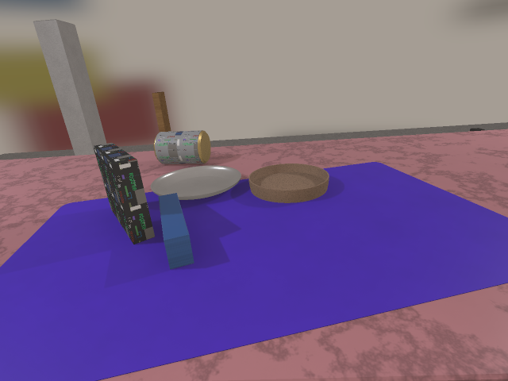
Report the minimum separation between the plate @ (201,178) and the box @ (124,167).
3.8 cm.

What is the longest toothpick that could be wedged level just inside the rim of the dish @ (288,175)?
12.8 cm.

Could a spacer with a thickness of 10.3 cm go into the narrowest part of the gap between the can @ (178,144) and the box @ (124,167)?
Yes.

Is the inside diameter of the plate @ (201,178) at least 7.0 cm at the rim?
Yes.

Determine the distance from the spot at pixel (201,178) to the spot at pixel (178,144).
12.2 cm.

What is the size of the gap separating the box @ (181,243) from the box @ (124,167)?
1.2 cm.

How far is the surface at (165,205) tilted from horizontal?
0°.

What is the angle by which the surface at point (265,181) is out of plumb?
90°.

